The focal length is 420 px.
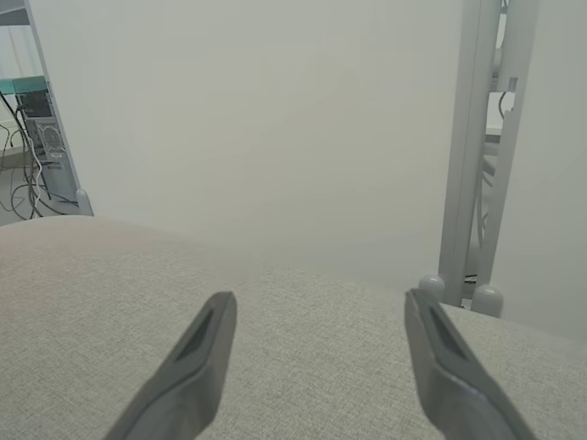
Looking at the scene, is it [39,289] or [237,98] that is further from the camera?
[237,98]

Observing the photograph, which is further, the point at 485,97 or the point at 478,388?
the point at 485,97

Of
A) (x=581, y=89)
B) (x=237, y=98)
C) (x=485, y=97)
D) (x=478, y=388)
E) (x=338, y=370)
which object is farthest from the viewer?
(x=237, y=98)

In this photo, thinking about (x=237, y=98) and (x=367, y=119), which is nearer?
(x=367, y=119)

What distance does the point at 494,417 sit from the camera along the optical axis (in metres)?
0.065

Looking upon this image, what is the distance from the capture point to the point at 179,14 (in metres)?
0.711

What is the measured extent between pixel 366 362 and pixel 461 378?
156 mm

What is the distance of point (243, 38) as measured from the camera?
64.9cm

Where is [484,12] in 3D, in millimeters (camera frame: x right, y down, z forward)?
(202, -219, 454)

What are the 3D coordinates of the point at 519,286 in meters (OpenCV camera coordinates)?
(0.291, 0.086, 0.519)

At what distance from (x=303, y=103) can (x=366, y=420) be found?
51.4 cm

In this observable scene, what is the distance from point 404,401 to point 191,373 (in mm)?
147

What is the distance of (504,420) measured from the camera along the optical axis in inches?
2.50

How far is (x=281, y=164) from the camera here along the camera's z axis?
68.4 cm

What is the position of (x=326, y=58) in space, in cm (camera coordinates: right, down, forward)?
(4.3, -21.3, 57.9)

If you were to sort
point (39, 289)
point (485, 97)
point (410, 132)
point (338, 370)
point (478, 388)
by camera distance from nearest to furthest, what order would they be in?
point (478, 388), point (338, 370), point (39, 289), point (485, 97), point (410, 132)

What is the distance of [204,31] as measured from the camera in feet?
2.271

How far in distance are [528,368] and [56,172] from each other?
5.387 feet

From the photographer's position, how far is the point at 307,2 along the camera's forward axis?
0.569 meters

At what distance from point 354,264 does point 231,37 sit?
1.282 ft

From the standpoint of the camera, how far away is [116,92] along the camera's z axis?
88.5 cm

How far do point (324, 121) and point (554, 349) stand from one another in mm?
449

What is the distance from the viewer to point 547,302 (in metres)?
0.502
